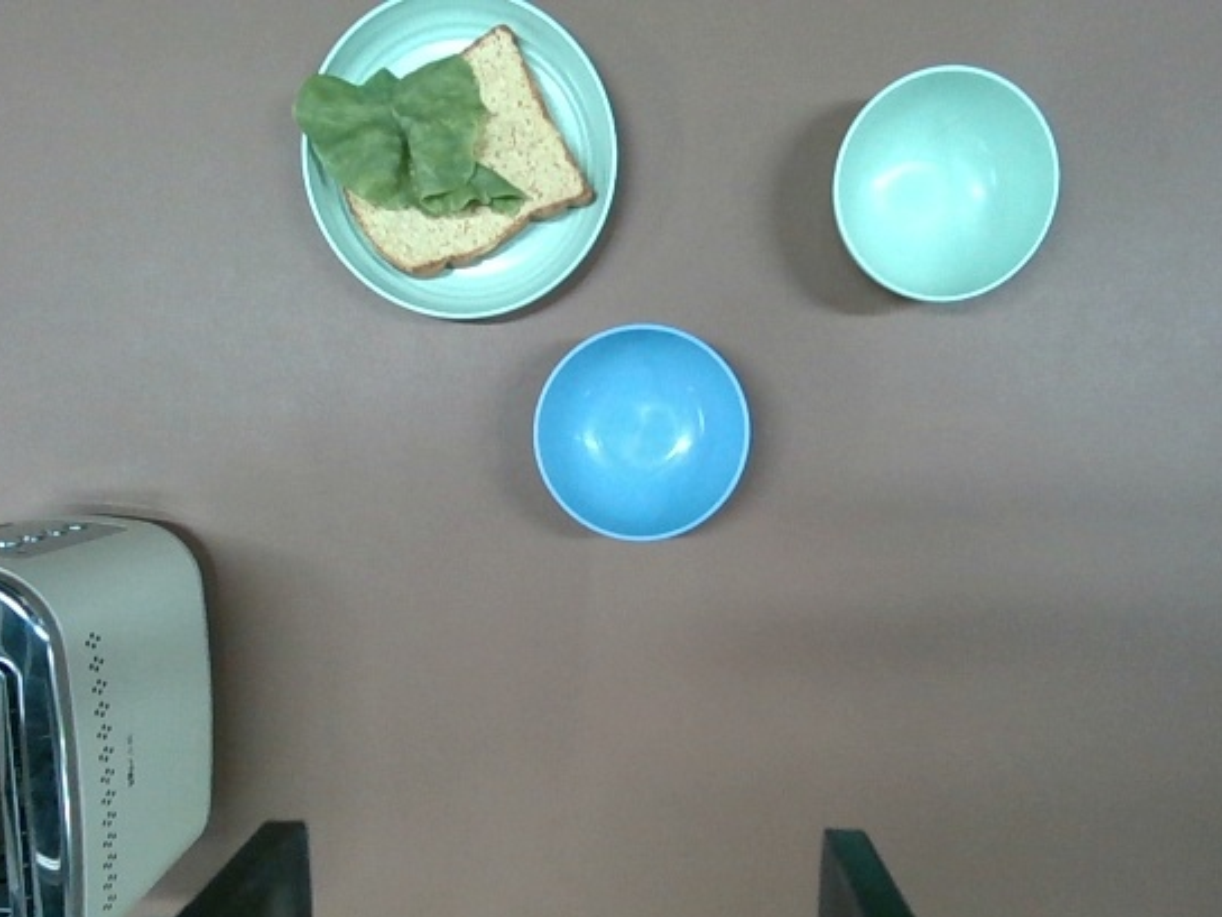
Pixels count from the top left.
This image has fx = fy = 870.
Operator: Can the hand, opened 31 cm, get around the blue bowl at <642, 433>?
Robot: yes
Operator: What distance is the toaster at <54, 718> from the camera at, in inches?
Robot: approx. 17.7 in
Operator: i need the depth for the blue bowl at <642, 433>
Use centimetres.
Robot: approx. 59.0 cm
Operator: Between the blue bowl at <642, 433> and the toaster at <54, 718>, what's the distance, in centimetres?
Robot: approx. 37.9 cm
